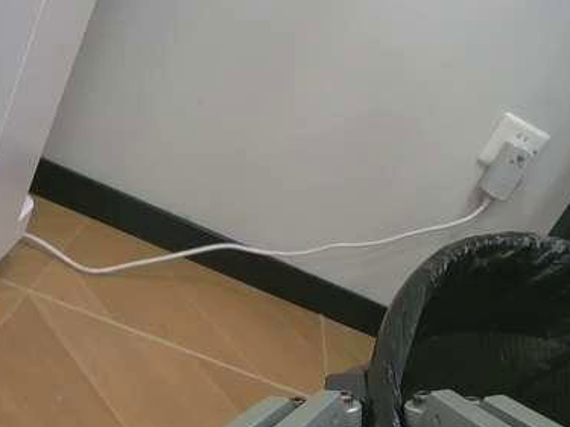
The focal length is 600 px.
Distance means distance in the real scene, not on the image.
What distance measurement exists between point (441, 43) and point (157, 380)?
0.596 m

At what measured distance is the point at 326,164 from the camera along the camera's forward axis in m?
0.927

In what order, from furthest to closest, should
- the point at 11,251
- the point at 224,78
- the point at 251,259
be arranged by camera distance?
the point at 251,259 > the point at 224,78 > the point at 11,251

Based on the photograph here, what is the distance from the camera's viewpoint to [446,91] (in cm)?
88.2

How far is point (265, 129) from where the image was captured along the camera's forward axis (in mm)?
910

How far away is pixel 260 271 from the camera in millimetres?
983

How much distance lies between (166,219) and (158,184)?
5.5 centimetres

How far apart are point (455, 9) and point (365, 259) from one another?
404mm

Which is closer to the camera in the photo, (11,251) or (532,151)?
(11,251)

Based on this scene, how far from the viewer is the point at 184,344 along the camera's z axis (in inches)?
30.80

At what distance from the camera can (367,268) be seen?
38.91 inches

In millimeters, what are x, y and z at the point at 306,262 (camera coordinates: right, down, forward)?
(36, 80, 987)

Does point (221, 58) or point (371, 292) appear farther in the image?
point (371, 292)

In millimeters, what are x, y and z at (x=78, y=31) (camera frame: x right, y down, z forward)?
(-190, -169, 587)

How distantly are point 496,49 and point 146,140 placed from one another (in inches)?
20.87

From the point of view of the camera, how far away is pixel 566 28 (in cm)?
84.4

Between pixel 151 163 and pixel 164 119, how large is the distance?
72mm

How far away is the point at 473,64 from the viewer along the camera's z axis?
0.868 m

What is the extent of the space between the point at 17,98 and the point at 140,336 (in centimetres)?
35.9

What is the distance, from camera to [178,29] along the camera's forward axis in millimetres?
862

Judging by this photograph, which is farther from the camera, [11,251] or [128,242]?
[128,242]

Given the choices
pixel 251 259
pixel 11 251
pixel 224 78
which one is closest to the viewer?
pixel 11 251

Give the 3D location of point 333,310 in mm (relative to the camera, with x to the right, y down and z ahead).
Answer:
(83, 165, 1009)
